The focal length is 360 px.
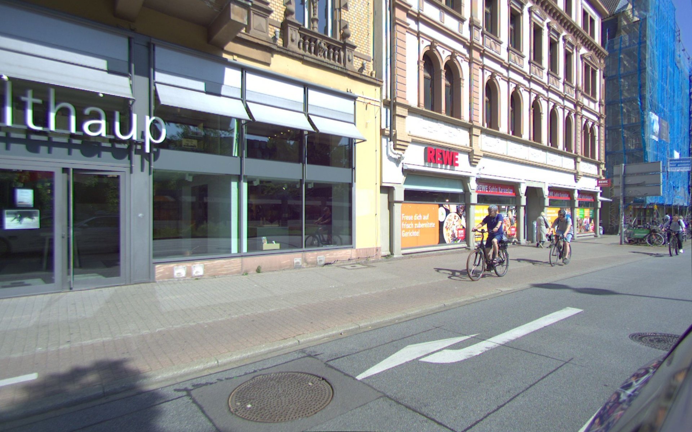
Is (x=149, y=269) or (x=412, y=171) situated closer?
(x=149, y=269)

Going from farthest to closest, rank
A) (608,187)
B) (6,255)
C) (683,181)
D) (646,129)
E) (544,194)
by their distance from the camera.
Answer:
(683,181), (608,187), (646,129), (544,194), (6,255)

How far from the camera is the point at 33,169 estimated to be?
6040 mm

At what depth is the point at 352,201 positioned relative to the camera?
1046 cm

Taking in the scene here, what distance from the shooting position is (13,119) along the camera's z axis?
620 centimetres

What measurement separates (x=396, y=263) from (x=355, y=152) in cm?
341

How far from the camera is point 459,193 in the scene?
15.4 metres

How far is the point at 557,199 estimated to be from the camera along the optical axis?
938 inches

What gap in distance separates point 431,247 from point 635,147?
25303 mm

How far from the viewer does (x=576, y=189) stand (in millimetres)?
22501

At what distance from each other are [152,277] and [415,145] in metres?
9.09

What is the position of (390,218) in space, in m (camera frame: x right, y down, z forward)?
(1.64, 0.20, 12.06)

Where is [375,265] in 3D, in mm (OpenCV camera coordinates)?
(957, 1447, 9998)

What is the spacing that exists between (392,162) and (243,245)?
5.72m

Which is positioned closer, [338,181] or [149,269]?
[149,269]

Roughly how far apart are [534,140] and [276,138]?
1399 cm

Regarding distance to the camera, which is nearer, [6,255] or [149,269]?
[149,269]

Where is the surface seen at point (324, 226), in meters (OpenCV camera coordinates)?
(-0.68, 0.56, 14.42)

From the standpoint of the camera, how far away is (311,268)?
9173 mm

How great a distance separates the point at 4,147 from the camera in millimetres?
5831

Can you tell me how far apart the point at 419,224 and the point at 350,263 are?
400 cm

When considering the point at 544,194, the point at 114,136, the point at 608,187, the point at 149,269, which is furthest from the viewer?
the point at 608,187

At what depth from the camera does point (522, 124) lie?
1783 centimetres
